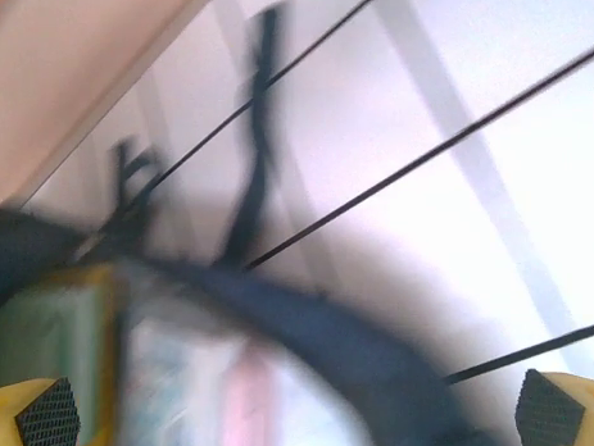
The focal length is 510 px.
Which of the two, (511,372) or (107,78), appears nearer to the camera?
(511,372)

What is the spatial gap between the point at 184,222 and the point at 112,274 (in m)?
0.069

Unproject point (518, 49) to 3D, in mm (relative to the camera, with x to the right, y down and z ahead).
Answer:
(100, -78, 228)

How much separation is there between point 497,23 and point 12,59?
0.369 metres

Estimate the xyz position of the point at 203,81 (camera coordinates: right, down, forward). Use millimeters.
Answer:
(-68, -102, 363)

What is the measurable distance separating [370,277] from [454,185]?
0.063 meters

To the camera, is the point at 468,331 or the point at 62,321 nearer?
the point at 468,331

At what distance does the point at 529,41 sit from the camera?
0.226 metres

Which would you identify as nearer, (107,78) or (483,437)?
(483,437)

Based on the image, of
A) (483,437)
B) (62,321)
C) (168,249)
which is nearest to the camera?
(483,437)

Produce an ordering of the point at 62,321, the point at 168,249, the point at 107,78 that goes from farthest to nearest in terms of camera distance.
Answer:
1. the point at 107,78
2. the point at 168,249
3. the point at 62,321

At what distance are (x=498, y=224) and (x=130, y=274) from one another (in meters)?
0.204

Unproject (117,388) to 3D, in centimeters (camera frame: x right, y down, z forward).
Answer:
(-10.7, 9.9, 29.8)

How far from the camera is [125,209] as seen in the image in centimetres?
40.6

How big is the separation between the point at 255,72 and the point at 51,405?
0.276m

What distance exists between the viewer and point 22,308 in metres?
0.324

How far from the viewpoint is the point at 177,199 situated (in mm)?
367

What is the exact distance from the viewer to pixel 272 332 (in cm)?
23.7

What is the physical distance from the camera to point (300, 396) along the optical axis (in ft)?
0.911

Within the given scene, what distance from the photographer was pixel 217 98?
1.156 ft

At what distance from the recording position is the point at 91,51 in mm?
415

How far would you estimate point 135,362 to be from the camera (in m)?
0.286

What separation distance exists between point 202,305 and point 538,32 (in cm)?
20.3
